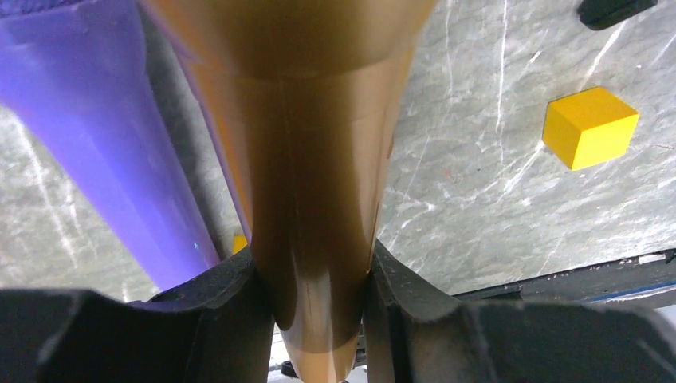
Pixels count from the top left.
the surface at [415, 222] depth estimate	8 inches
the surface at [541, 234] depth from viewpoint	10 inches
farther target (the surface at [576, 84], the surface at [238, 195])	the surface at [576, 84]
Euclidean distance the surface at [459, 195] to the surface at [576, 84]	3 inches
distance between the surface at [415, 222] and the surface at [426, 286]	5 inches
